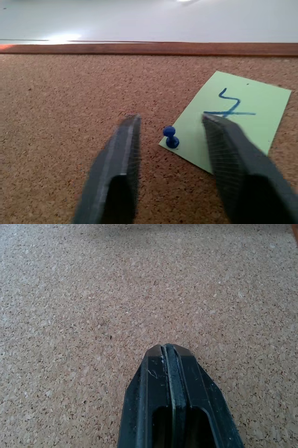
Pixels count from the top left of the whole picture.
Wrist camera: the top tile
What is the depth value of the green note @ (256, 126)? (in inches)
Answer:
4.1 in.
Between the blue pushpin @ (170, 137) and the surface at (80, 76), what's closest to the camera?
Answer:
The blue pushpin @ (170, 137) is in front.
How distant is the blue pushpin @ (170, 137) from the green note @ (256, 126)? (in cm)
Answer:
approx 5.0 cm
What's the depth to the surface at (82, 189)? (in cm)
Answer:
The surface at (82, 189) sits about 9.6 cm away.
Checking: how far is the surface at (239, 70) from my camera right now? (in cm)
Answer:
That's 13.9 cm.
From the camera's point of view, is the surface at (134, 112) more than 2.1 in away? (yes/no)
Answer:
yes
